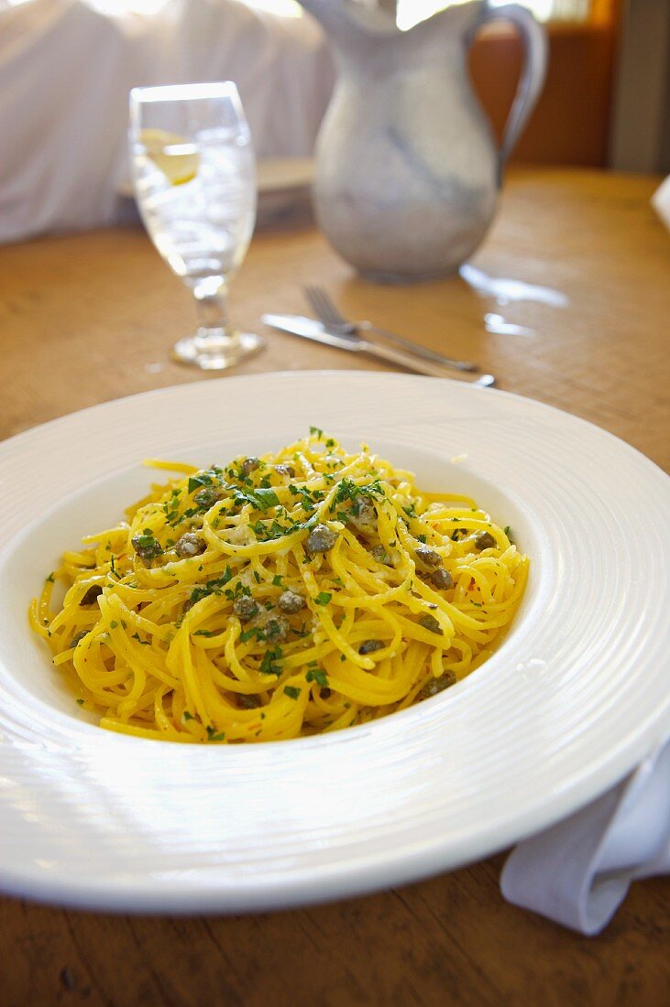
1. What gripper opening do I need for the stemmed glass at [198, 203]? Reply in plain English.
Side to side, the width of the stemmed glass at [198, 203] is about 64 mm.
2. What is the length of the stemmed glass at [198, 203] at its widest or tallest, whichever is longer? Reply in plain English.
The span of the stemmed glass at [198, 203] along its longest direction is 159 mm.
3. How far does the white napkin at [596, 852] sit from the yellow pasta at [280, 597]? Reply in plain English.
The actual distance between the yellow pasta at [280, 597] and the white napkin at [596, 852] is close to 153 mm.
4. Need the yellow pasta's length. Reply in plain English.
The span of the yellow pasta along its longest direction is 194 mm.
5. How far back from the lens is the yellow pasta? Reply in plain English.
From the viewpoint of this photo, the yellow pasta is 515 mm away.
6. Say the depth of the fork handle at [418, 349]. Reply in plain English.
The fork handle at [418, 349] sits 731 mm from the camera.
